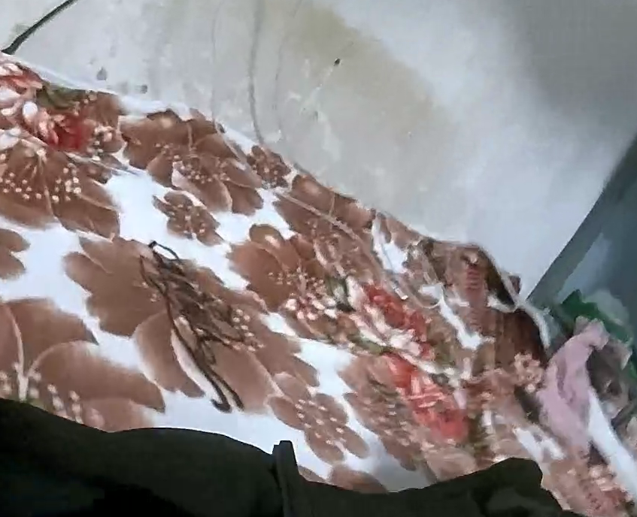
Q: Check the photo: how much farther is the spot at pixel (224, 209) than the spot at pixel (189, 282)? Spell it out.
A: fifteen centimetres
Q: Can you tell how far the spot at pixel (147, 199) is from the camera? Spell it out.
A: forty-six centimetres
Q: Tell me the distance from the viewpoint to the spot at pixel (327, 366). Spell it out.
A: forty-two centimetres
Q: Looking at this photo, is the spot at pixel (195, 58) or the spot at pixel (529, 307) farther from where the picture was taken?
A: the spot at pixel (529, 307)
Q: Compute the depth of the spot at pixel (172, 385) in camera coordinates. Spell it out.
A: twenty-six centimetres
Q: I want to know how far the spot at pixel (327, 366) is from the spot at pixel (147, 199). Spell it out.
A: twenty-five centimetres
